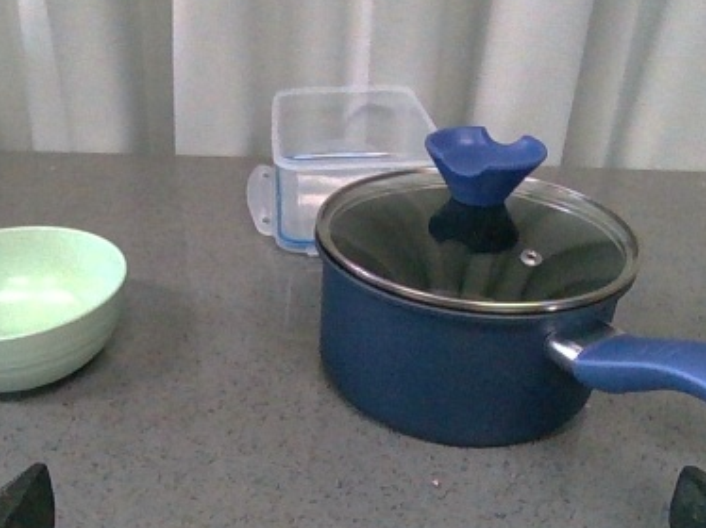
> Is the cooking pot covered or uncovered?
The cooking pot is covered with its lid.
> please estimate depth for the green bowl near column 4, row 306
~46 cm.
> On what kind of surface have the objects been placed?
The objects rest on a grey, speckled countertop or tabletop.
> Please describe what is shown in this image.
A blue saucepan with a glass lid, a pale green bowl and a clear plastic container are arranged on a grey speckled surface in front of a light-coloured curtain.
